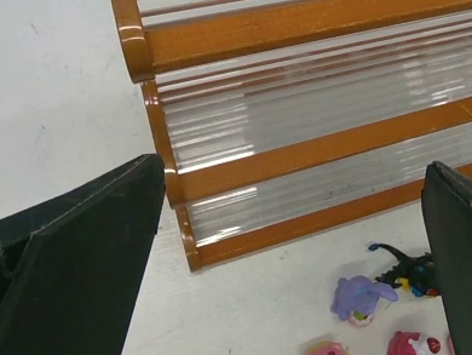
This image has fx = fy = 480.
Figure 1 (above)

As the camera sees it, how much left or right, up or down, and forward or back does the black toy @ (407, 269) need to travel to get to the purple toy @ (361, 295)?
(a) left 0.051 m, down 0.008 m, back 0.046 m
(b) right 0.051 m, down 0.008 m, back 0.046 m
a
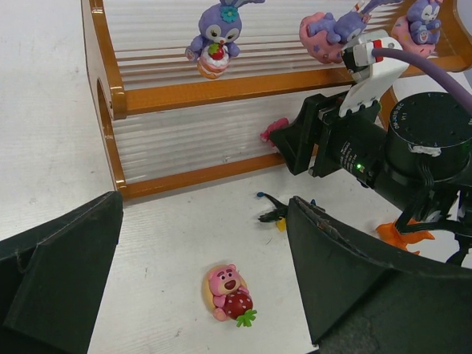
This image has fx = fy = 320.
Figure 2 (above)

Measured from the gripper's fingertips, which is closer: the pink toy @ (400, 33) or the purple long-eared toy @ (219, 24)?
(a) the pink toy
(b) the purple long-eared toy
b
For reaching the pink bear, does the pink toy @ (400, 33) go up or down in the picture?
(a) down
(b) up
a
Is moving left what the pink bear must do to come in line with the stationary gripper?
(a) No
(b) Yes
b
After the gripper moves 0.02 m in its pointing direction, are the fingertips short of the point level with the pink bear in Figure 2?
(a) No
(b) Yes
b
